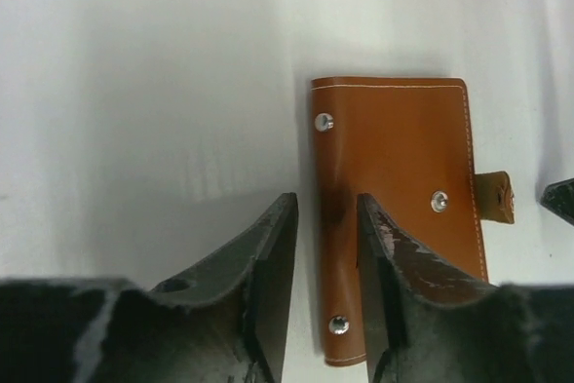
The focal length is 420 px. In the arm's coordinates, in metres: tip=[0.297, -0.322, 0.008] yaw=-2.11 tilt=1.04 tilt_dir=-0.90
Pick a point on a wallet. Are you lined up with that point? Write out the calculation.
Wallet: pixel (393, 125)
Going straight down, the gripper lands at: (323, 203)
Offset right in the picture ≈ 0.025 m
Offset up in the picture ≈ 0.028 m
Picture right, in the arm's axes = (cos(yaw), sin(yaw)) = (cos(-2.11), sin(-2.11)) = (-0.513, -0.858)
Picture up, in the arm's axes = (-sin(yaw), cos(yaw)) = (0.858, -0.513)
Move = offset right × picture right + offset up × picture up = 0.025 × (-0.513, -0.858) + 0.028 × (0.858, -0.513) = (0.011, -0.036) m
Target = tip + move = (0.297, -0.322) + (0.011, -0.036) = (0.308, -0.358) m
Distance to move = √(0.011² + (-0.036)²) = 0.038 m
Lined up (within 0.02 m)? 0.038 ≥ 0.02, so no
